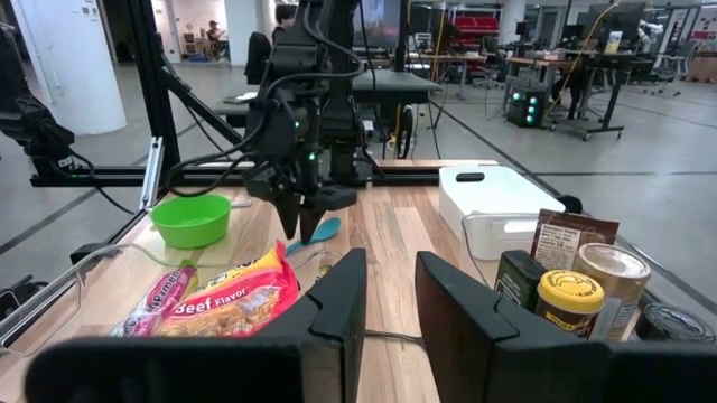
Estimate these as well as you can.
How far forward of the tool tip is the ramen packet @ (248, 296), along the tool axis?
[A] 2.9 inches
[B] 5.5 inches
B
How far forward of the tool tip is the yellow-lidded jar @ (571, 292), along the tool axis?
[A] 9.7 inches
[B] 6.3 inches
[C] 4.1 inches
B
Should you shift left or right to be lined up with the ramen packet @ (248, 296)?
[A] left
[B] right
A
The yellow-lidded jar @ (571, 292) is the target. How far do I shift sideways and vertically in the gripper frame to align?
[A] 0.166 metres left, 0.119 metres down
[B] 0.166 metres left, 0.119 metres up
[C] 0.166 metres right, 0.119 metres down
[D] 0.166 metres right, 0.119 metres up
C
